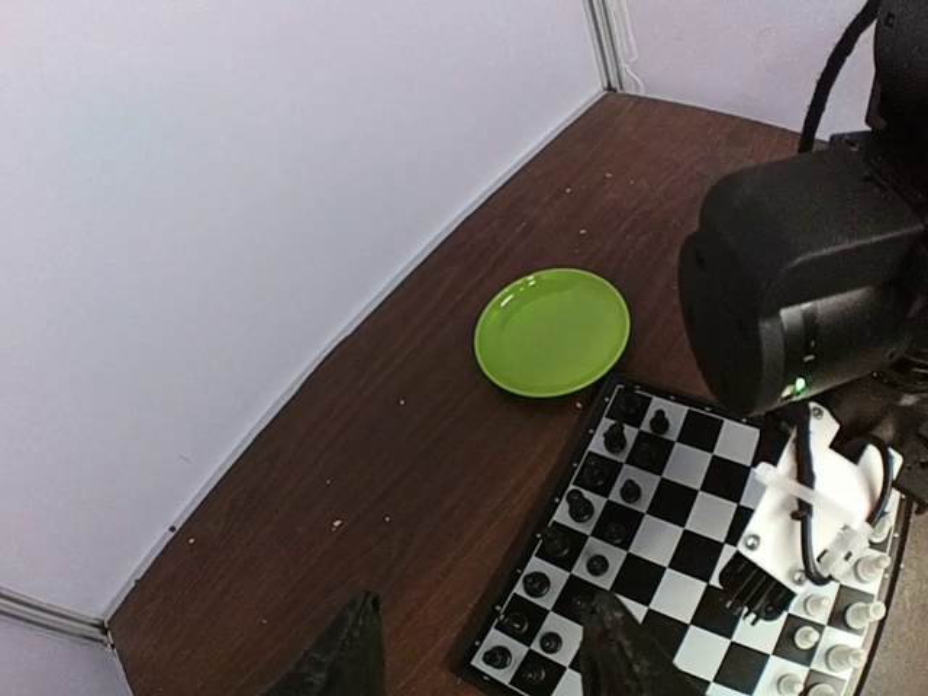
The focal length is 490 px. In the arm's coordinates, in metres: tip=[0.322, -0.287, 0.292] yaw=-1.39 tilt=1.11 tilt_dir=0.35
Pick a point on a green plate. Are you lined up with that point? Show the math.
Green plate: at (553, 332)
Where the gripper would land, going straight down: (606, 658)
Offset right in the image ≈ -0.015 m
Offset up in the image ≈ 0.296 m
Image right, in the arm's axes = (cos(yaw), sin(yaw)) = (cos(-1.39), sin(-1.39)) = (0.180, -0.984)
Image up, in the arm's axes = (-sin(yaw), cos(yaw)) = (0.984, 0.180)
Move = offset right · image right + offset up · image up = -0.015 · (0.180, -0.984) + 0.296 · (0.984, 0.180) = (0.289, 0.068) m
New position = tip + move = (0.322, -0.287) + (0.289, 0.068) = (0.611, -0.219) m
Length of the move = √(0.289² + 0.068²) = 0.297 m
Lined up (within 0.02 m)? 0.297 ≥ 0.02, so no
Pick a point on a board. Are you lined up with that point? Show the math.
Board: at (682, 529)
Where the gripper would land, going straight down: (606, 658)
Offset right in the image ≈ 0.065 m
Offset up in the image ≈ 0.086 m
Image right, in the arm's axes = (cos(yaw), sin(yaw)) = (cos(-1.39), sin(-1.39)) = (0.180, -0.984)
Image up, in the arm's axes = (-sin(yaw), cos(yaw)) = (0.984, 0.180)
Move = offset right · image right + offset up · image up = 0.065 · (0.180, -0.984) + 0.086 · (0.984, 0.180) = (0.096, -0.048) m
New position = tip + move = (0.322, -0.287) + (0.096, -0.048) = (0.418, -0.335) m
Length of the move = √(0.096² + (-0.048)²) = 0.107 m
Lined up (within 0.02 m)? 0.107 ≥ 0.02, so no
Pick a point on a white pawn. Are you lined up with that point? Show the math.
White pawn: at (862, 615)
Where the gripper would land, going straight down: (606, 658)
Offset right in the image ≈ 0.185 m
Offset up in the image ≈ -0.008 m (measured in the arm's xy plane; from this camera angle, the point appears above the landing spot)
Image right, in the arm's axes = (cos(yaw), sin(yaw)) = (cos(-1.39), sin(-1.39)) = (0.180, -0.984)
Image up, in the arm's axes = (-sin(yaw), cos(yaw)) = (0.984, 0.180)
Move = offset right · image right + offset up · image up = 0.185 · (0.180, -0.984) + (-0.008) · (0.984, 0.180) = (0.025, -0.183) m
New position = tip + move = (0.322, -0.287) + (0.025, -0.183) = (0.347, -0.470) m
Length of the move = √(0.025² + (-0.183)²) = 0.185 m
Lined up (within 0.02 m)? 0.185 ≥ 0.02, so no
